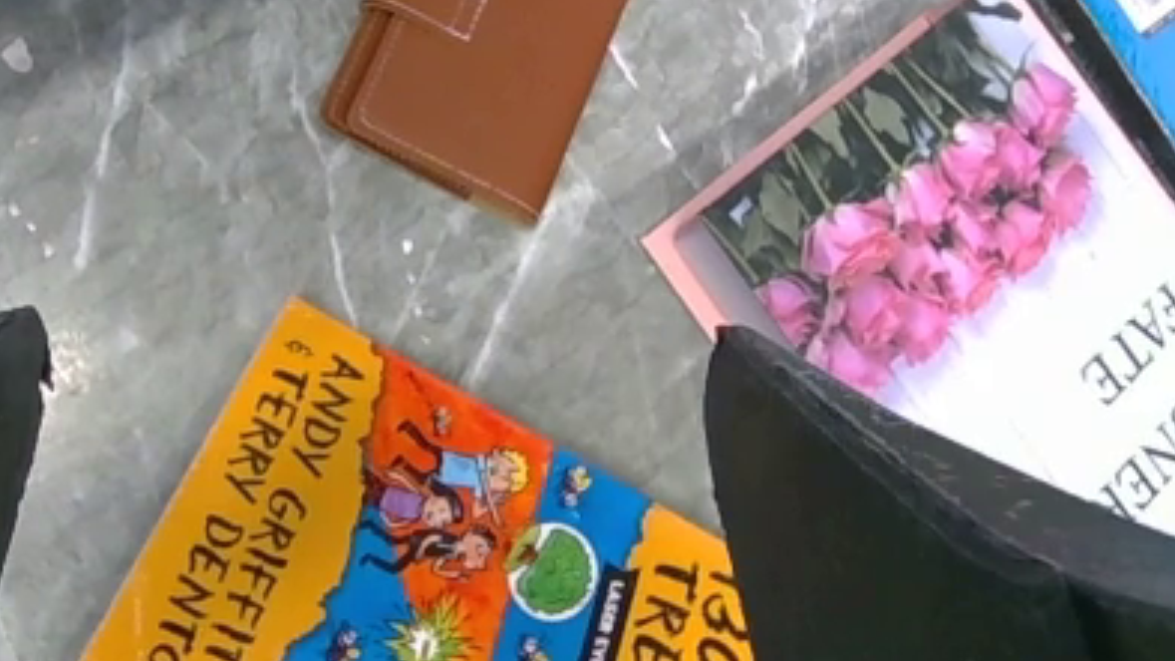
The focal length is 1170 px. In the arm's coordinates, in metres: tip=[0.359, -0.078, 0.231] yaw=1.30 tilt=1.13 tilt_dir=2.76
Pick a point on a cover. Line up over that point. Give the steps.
Cover: at (432, 647)
Where the gripper would land: (245, 425)
Error right in the image ≈ 0.056 m
Error up in the image ≈ -0.061 m
Image right, in the arm's axes = (cos(yaw), sin(yaw)) = (cos(1.30), sin(1.30)) = (0.267, 0.964)
Image up, in the arm's axes = (-sin(yaw), cos(yaw)) = (-0.964, 0.267)
Move = error right * image right + error up * image up = 0.056 * (0.267, 0.964) + (-0.061) * (-0.964, 0.267) = (0.074, 0.038) m
New position = tip + move = (0.359, -0.078) + (0.074, 0.038) = (0.433, -0.040) m
Distance to move = sqrt(0.074^2 + 0.038^2) = 0.083 m
Lined up already (within 0.02 m)? 0.083 >= 0.02, so no
